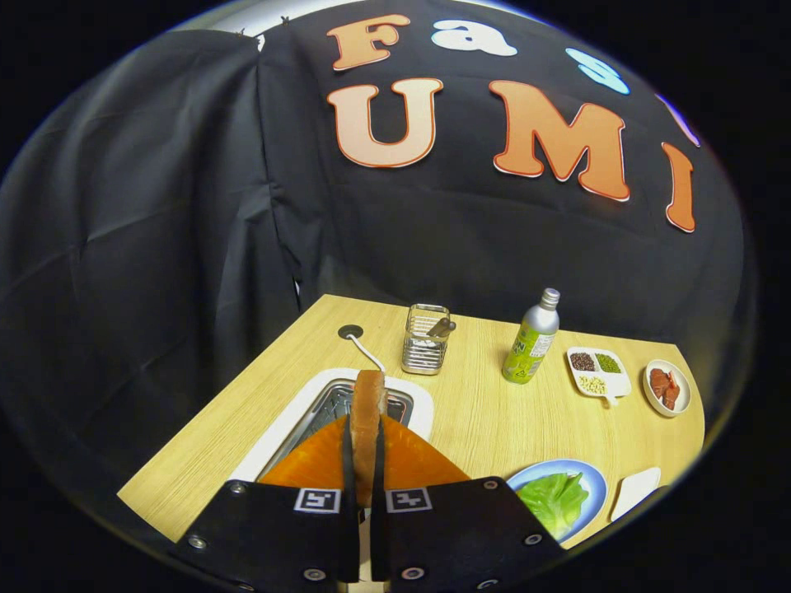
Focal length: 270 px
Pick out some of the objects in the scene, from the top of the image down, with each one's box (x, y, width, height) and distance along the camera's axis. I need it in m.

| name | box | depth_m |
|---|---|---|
| orange letter | [327, 78, 116, 89] | 0.619 |
| green spray bottle | [502, 287, 57, 97] | 0.356 |
| white divided dish | [230, 368, 203, 114] | 0.210 |

